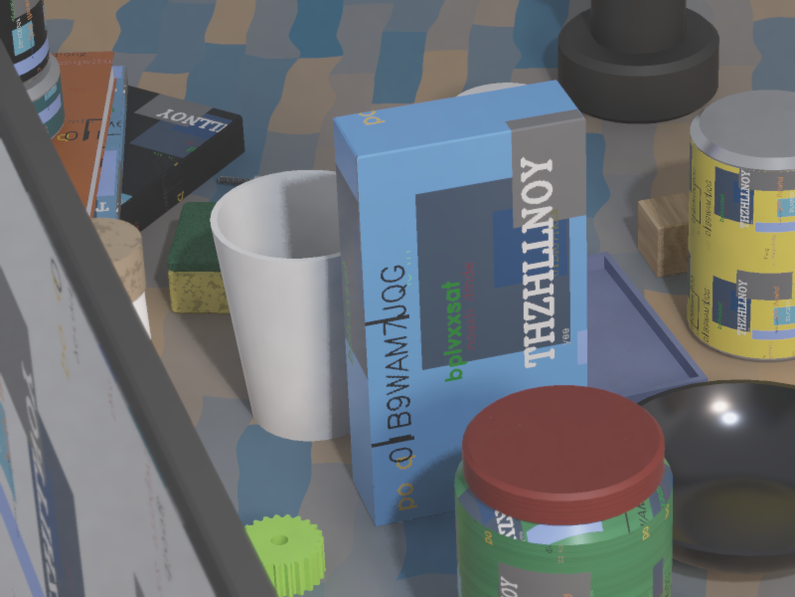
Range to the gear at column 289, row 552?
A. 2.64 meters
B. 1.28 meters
B
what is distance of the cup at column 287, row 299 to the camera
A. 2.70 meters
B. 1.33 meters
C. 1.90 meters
B
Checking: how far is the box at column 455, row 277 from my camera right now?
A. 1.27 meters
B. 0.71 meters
A
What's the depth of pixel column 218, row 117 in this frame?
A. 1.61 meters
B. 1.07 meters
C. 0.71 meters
A
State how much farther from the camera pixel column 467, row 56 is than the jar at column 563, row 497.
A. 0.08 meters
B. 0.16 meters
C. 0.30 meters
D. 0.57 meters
D
